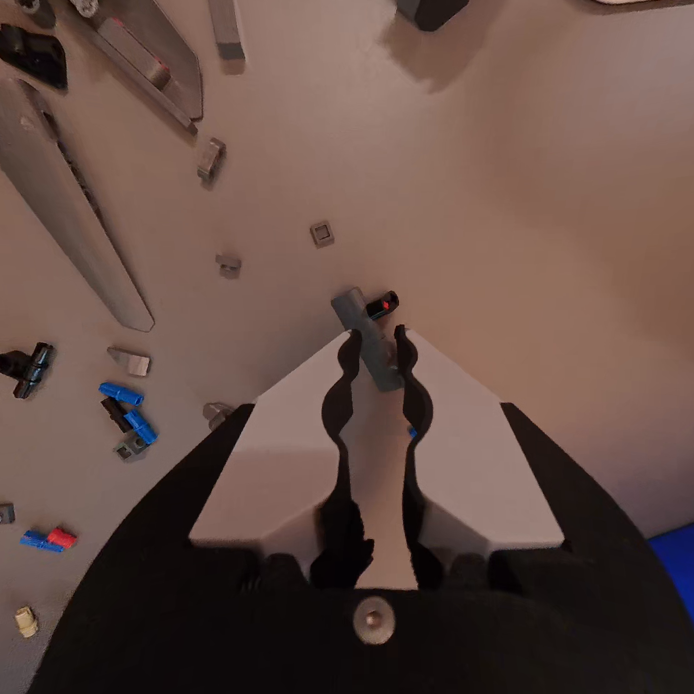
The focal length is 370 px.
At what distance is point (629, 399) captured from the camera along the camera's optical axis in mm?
178

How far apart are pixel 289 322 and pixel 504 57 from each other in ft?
0.461

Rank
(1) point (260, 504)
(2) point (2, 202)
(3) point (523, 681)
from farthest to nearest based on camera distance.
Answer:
(2) point (2, 202)
(1) point (260, 504)
(3) point (523, 681)

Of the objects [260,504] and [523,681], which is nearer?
[523,681]

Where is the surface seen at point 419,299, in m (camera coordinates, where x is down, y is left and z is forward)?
(-0.021, -0.034, 0.165)

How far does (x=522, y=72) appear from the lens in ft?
0.503

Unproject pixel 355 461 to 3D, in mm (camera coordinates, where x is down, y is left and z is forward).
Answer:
(56, -5, 175)

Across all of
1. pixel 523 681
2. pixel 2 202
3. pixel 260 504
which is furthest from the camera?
pixel 2 202

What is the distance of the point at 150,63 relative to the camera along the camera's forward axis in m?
0.141

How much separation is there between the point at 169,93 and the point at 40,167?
2.02 inches

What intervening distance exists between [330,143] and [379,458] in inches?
5.51

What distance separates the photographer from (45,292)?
0.157 m

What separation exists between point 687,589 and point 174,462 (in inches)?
9.80

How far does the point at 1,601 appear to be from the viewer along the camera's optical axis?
17.4 centimetres

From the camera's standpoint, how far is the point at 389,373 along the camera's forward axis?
0.163 meters

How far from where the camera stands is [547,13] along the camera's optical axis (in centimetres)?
15.1

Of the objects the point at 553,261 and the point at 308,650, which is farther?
the point at 553,261

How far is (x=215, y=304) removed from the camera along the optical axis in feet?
0.528

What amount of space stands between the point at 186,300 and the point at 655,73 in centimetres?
22.5

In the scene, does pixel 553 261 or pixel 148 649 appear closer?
pixel 148 649

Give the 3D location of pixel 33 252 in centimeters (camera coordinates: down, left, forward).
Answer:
(-3.5, 11.8, 15.4)

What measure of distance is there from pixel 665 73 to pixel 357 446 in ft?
0.710

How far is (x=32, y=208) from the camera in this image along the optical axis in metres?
0.146
